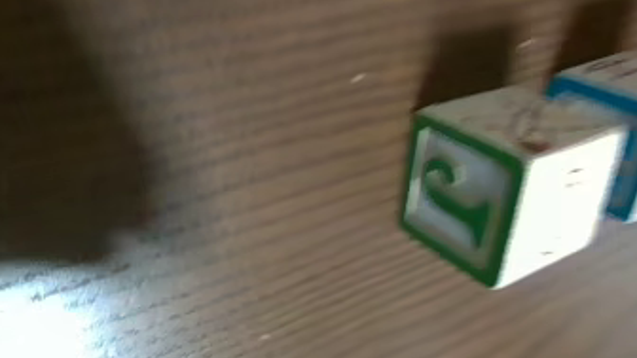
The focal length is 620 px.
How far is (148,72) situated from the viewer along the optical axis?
94 mm

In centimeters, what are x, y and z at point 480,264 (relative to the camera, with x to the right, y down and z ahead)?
(3.2, 1.8, 12.7)

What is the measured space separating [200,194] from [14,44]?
40mm

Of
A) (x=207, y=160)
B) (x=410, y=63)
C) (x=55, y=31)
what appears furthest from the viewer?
(x=410, y=63)

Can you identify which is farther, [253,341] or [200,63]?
[253,341]

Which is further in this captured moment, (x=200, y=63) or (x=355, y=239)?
(x=355, y=239)

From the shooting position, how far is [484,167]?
0.122m

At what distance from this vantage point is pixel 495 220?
12.2 cm

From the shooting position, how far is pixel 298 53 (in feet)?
0.361

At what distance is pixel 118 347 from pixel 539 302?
0.152 m

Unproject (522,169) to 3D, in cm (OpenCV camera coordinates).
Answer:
(3.7, -0.1, 11.6)

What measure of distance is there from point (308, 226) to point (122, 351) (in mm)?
45

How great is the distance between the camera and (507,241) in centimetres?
12.1

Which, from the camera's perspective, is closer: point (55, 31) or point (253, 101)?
point (55, 31)

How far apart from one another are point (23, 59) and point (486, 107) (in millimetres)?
93

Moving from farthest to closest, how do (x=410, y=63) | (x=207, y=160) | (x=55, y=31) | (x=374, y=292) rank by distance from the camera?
(x=374, y=292)
(x=410, y=63)
(x=207, y=160)
(x=55, y=31)

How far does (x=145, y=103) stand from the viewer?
0.312 feet

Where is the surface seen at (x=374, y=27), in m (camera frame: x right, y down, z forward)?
(0.010, -0.028, 0.119)

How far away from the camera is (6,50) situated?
8.0 centimetres

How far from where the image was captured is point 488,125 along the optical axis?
0.417ft

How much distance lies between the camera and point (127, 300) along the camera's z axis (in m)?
0.106

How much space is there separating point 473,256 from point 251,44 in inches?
2.47
